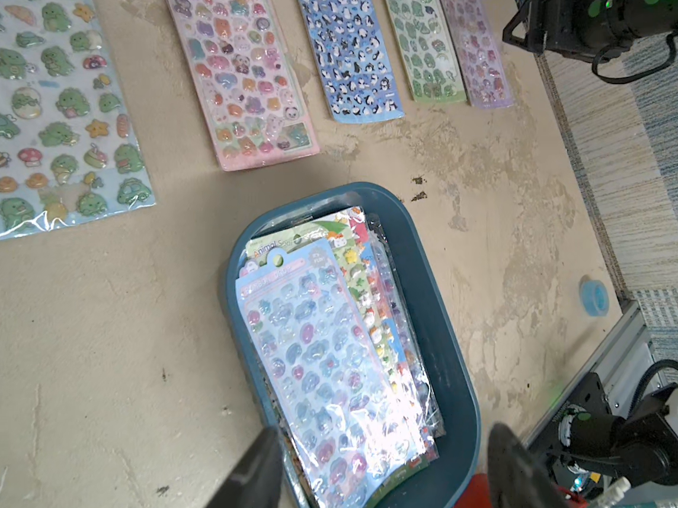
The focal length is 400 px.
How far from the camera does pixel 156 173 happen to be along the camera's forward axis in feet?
0.99

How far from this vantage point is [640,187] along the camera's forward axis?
0.59 meters

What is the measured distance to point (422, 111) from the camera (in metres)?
0.45

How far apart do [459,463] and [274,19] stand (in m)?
0.40

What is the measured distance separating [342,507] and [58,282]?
236 mm

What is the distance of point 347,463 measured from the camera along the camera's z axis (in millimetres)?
316

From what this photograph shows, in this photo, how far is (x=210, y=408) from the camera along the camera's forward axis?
302 mm

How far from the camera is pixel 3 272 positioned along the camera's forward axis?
25.8 cm

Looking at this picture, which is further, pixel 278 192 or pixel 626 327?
pixel 626 327

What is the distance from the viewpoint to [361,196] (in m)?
0.33

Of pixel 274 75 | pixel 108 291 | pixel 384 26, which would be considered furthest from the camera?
pixel 384 26

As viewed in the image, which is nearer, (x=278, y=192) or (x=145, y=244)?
(x=145, y=244)

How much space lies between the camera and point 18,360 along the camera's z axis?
10.16 inches

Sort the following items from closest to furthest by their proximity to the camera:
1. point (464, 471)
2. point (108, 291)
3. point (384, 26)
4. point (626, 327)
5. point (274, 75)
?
point (108, 291) → point (464, 471) → point (274, 75) → point (384, 26) → point (626, 327)

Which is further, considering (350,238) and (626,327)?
(626,327)

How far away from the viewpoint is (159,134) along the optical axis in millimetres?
307

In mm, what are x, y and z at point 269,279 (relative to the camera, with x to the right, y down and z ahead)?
(-50, 17, 310)

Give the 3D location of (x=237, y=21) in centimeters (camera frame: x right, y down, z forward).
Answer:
(-8.7, -19.3, 34.7)

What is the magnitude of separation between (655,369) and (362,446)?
0.53 metres

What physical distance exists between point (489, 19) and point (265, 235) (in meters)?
0.48

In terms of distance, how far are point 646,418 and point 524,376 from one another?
4.94 inches

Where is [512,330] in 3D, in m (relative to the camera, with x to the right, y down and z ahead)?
(0.215, 0.087, 0.475)

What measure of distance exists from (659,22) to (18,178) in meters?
0.50
